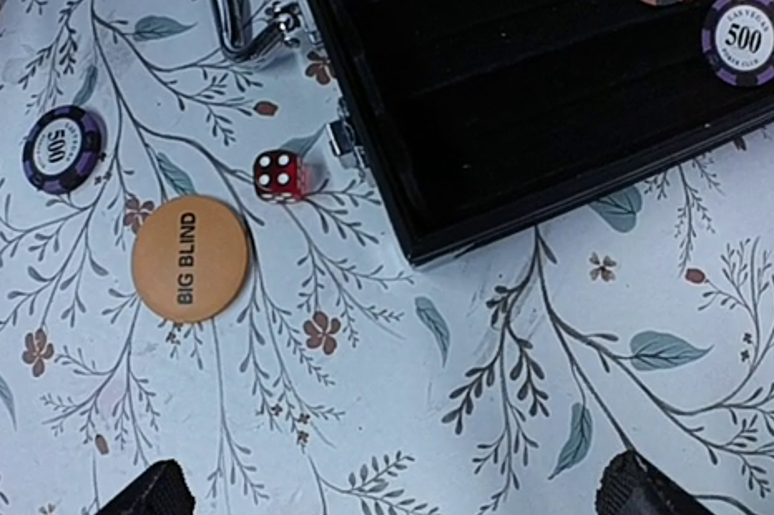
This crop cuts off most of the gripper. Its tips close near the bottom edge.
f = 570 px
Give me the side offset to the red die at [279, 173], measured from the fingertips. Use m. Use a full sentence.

Measured sideways from the fingers, the position of the red die at [279, 173] is 0.039 metres left.

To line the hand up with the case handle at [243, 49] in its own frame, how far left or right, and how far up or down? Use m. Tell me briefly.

You'd move 0.057 metres left and 0.052 metres up.

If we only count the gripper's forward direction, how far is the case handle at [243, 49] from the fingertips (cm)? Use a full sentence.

Counting only the direction the gripper points, the case handle at [243, 49] is ahead of the jaw tips by 15.4 centimetres.

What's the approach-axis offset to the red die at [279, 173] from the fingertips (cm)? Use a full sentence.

Ignoring sideways offset, the red die at [279, 173] is ahead of the fingertips along the tool axis by 12.0 centimetres.

